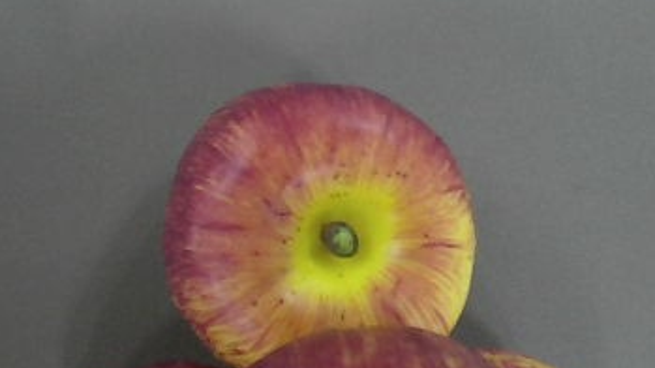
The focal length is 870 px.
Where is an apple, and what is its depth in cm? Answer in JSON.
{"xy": [318, 214], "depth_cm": 18.4}
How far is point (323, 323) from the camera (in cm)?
18.2
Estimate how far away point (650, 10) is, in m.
0.260
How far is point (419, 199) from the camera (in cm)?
18.7
